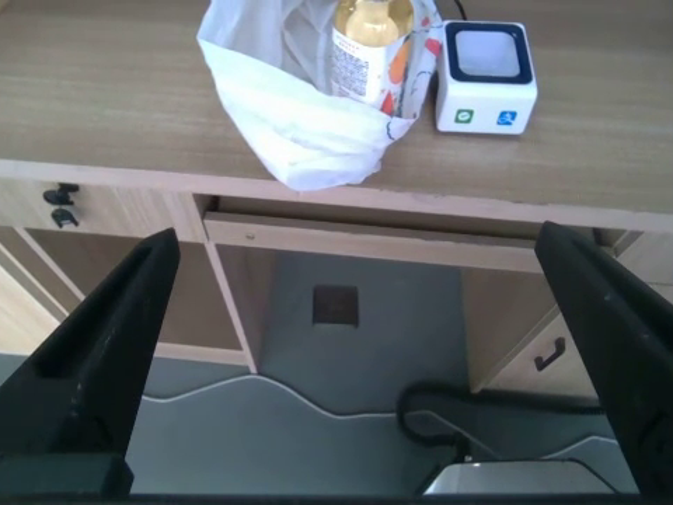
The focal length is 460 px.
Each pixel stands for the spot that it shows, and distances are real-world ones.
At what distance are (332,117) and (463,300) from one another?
87.2 centimetres

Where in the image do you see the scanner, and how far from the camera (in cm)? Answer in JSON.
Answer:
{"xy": [490, 63], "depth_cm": 48.6}

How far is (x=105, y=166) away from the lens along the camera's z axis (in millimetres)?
455

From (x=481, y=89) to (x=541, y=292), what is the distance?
1.306 feet

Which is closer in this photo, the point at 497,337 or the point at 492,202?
the point at 492,202

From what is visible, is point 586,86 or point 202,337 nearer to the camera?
point 586,86

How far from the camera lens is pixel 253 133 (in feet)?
1.360

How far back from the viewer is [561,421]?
1039 millimetres

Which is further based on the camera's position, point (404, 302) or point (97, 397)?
point (404, 302)

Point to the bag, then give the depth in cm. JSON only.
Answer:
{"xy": [283, 97], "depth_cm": 40.0}

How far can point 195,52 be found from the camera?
57.1 centimetres

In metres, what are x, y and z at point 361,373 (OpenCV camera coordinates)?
(0.054, 0.283, 1.072)

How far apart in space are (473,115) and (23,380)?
48.5cm

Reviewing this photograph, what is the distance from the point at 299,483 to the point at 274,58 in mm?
813

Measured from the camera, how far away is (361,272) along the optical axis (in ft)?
3.996

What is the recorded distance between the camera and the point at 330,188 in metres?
0.460

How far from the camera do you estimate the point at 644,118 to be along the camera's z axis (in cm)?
54.5

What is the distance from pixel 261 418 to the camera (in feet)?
3.298

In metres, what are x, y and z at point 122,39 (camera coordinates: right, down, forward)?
(-0.276, -0.273, 0.577)
